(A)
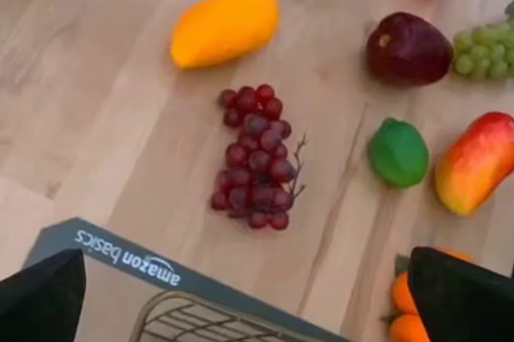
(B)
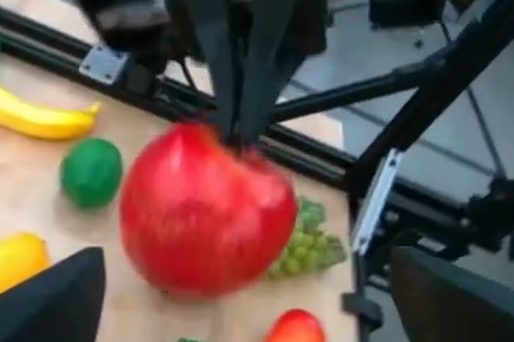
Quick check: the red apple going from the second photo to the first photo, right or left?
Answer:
right
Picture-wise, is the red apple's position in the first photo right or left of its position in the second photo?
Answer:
right
